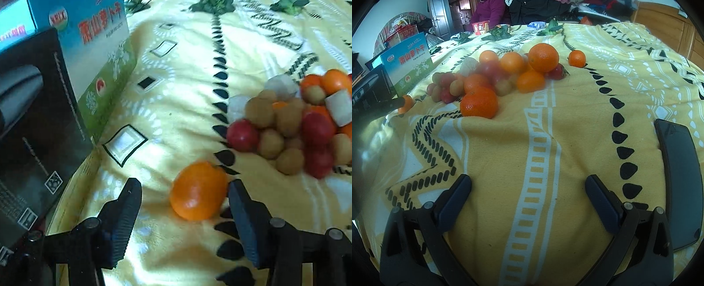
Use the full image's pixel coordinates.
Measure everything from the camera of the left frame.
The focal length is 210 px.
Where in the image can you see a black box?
(4, 169)

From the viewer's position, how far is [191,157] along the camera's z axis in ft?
0.504

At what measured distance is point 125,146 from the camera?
6.84 inches

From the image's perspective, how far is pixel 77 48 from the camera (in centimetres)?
15.1

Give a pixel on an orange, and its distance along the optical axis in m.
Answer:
[199,191], 0.117 m

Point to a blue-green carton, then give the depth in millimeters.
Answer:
(94,43), 177 millimeters

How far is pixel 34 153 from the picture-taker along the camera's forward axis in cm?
9.4

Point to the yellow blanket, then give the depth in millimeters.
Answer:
(174,276), 103 millimeters

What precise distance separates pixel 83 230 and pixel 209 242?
75 millimetres

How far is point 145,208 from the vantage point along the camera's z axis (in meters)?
0.137

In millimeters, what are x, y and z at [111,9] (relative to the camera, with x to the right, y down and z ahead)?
(-79, -157, 198)

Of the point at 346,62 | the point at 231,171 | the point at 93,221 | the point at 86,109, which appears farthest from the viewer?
the point at 346,62

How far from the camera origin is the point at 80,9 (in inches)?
5.55

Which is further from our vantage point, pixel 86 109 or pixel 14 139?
pixel 86 109

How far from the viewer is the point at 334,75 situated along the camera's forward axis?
15.7 centimetres

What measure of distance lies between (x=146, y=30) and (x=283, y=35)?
0.278 meters

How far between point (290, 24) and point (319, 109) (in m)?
0.345

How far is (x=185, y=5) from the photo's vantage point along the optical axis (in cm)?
53.4

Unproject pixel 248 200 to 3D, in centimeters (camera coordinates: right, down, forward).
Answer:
(3.4, 2.8, 9.1)

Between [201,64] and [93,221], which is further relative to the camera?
[201,64]

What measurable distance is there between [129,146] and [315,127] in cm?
15.2
